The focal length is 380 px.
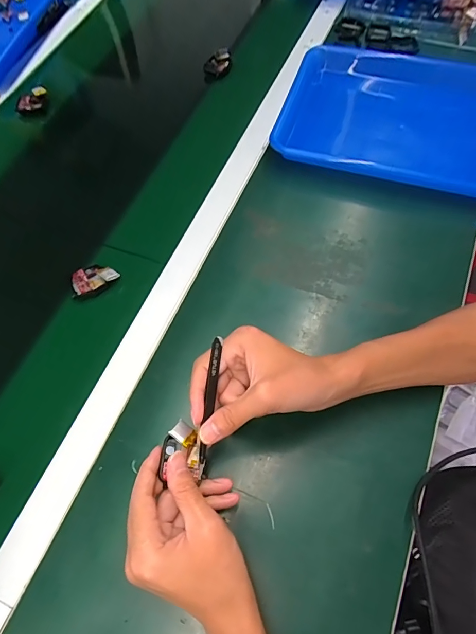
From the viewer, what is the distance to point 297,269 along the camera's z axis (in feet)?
1.586

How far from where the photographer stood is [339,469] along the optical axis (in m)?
0.351

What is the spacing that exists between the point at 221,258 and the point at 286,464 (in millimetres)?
255

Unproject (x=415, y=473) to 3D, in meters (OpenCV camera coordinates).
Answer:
(0.168, 0.153, 0.354)

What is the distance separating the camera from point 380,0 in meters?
0.771

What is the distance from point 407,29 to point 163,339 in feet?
2.276

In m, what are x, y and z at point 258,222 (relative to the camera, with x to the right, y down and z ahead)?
(0.023, -0.111, 0.522)

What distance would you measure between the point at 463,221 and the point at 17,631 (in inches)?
25.96

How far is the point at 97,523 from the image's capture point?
322 millimetres

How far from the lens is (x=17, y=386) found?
0.426m

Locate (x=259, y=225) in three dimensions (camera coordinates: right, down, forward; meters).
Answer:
(0.025, -0.107, 0.519)

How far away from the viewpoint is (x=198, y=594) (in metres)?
0.239

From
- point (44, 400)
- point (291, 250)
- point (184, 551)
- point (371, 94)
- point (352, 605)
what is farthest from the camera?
point (371, 94)

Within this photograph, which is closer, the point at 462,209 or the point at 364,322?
the point at 364,322

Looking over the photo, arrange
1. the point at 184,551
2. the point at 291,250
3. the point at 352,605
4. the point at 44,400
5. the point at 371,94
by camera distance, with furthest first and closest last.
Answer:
the point at 371,94 → the point at 291,250 → the point at 44,400 → the point at 352,605 → the point at 184,551

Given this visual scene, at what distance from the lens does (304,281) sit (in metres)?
0.474

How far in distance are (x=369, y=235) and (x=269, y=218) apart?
0.419 ft

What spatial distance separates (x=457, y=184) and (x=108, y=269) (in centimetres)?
44.1

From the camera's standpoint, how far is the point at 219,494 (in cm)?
30.7

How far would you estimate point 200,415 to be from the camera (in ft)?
1.007

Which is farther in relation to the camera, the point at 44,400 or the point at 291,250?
the point at 291,250

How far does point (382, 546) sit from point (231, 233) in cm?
38.1
